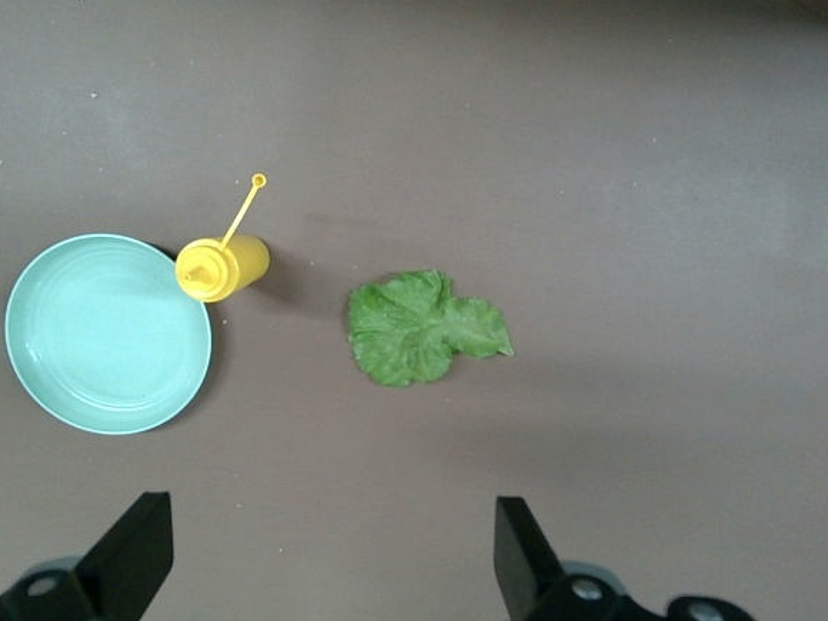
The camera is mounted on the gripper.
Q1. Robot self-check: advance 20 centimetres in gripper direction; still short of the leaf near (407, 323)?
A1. Yes.

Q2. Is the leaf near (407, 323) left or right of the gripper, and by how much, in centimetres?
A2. Around 4.7 centimetres right.

